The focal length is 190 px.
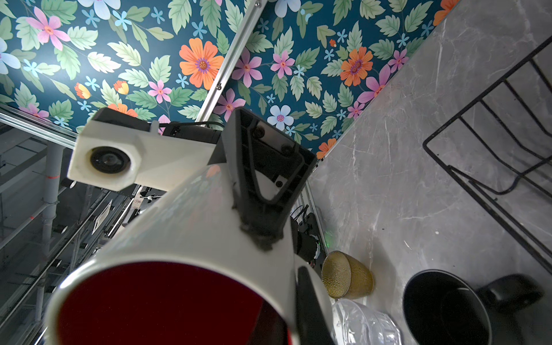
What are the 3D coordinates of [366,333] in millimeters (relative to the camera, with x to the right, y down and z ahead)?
(138, 277, 342)

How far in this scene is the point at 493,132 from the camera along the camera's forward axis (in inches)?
12.15

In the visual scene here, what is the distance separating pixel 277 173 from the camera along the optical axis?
132 millimetres

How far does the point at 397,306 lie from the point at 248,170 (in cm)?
37.4

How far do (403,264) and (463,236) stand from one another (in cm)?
10.1

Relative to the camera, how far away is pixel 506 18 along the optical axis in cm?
36.1

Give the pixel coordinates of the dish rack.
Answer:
(493, 149)

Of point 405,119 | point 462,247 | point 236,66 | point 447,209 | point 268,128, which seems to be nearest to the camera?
point 268,128

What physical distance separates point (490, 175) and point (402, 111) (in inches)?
9.05

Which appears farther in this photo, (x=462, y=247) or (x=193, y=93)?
(x=193, y=93)

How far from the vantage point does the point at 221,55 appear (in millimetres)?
529

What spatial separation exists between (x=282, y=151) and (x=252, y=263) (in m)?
0.075

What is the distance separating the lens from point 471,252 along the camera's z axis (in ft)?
0.905

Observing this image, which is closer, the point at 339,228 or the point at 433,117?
the point at 433,117

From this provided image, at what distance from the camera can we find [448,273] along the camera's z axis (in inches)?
8.44

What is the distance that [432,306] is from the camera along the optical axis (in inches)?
10.38

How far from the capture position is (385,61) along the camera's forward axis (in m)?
0.590

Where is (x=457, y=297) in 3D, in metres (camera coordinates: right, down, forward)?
(0.232, 0.170, 0.265)
